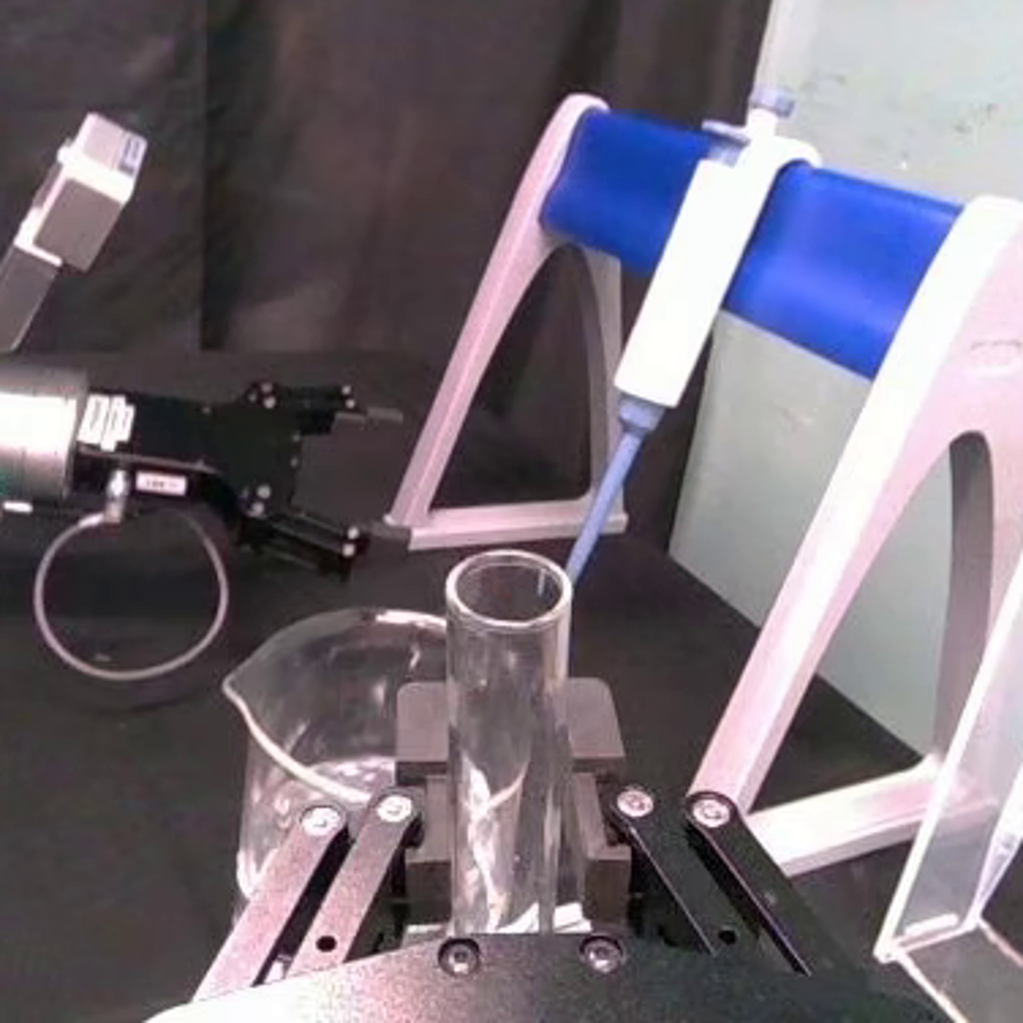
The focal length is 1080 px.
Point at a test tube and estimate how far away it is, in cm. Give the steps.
Pixel: (507, 594)
Opposite edges: (450, 741), (564, 741)
Size in the image = 564 - 450 = 114 px
True size ≈ 1.5 cm
Depth = focal length × true size / size in the image = 1080 × 1.5 / 114 = 14.2 cm
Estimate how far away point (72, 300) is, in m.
0.867
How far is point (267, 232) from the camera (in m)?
0.926
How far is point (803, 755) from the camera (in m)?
0.515
